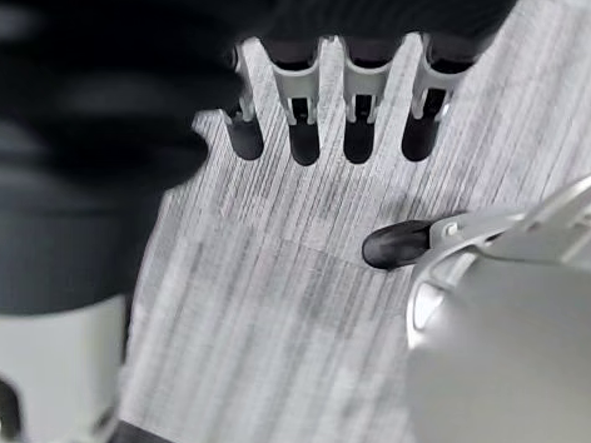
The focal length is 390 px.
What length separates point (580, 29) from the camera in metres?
0.524

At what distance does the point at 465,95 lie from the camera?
545 mm

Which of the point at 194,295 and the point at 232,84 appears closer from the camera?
the point at 232,84

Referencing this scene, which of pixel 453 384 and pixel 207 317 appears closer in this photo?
pixel 453 384

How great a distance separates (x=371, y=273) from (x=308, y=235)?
0.358 ft

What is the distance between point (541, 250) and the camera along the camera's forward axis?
148mm

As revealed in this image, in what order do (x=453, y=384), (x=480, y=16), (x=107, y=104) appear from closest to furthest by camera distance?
(x=107, y=104)
(x=480, y=16)
(x=453, y=384)

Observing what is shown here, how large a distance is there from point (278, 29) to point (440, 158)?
532 mm

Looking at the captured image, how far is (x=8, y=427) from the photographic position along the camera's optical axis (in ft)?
0.207

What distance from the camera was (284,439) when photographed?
0.619 meters

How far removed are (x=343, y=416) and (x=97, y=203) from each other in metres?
0.640

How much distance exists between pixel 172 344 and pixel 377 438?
0.351 metres

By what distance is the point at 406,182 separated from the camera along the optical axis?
0.565 metres

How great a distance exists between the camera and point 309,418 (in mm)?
612

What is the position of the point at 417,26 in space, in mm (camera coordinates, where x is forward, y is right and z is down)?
(75, 23, -37)

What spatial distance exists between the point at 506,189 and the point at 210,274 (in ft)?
1.484

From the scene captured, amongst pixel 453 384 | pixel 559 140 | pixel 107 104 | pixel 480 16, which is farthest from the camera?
pixel 559 140

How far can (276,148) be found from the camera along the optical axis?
1.918 ft

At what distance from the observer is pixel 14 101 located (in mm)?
44

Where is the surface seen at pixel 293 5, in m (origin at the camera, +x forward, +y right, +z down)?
(0.063, 0.000, -0.034)

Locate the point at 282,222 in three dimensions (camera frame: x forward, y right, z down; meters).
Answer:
(0.593, -0.019, 0.001)

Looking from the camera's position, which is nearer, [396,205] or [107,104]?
[107,104]

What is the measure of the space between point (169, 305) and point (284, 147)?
0.304 meters
